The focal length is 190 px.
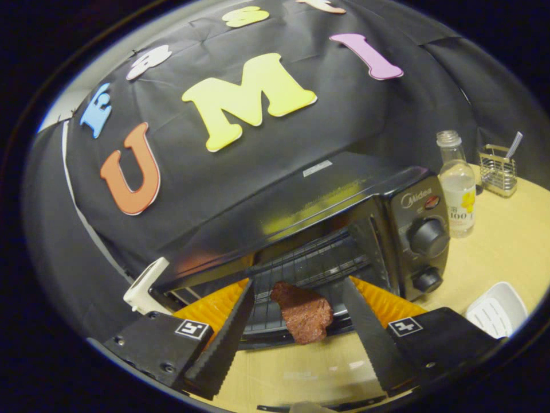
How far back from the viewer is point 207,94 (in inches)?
16.93

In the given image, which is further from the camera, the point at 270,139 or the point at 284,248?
the point at 270,139

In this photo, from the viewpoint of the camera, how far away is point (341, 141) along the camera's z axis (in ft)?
1.454

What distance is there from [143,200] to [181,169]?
207 mm

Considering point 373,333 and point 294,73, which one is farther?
point 294,73

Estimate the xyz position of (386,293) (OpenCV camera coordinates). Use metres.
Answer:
(0.075, 0.069, 0.096)

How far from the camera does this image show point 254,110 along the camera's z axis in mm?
441

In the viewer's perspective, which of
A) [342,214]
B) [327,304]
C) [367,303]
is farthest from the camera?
[327,304]

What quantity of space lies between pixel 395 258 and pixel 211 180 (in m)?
0.483

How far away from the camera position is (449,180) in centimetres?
17.5

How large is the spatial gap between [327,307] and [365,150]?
0.448 metres

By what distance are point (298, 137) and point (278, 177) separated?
0.436 feet

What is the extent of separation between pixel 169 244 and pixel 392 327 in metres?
0.661

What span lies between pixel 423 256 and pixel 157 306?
53.1 cm

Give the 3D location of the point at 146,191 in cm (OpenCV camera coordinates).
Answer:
(-43.6, -5.8, 50.9)

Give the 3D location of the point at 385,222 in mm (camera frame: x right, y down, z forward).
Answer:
(82, 13, 119)

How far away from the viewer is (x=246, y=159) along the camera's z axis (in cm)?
47.7

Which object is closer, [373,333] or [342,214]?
[373,333]

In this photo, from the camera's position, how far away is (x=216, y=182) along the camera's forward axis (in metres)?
0.495

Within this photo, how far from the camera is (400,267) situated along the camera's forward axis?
131 mm

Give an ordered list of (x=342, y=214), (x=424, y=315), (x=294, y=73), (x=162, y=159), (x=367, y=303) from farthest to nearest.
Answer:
(x=162, y=159), (x=294, y=73), (x=342, y=214), (x=367, y=303), (x=424, y=315)

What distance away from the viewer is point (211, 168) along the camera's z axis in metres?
0.486

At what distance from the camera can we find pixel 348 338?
16.9 centimetres
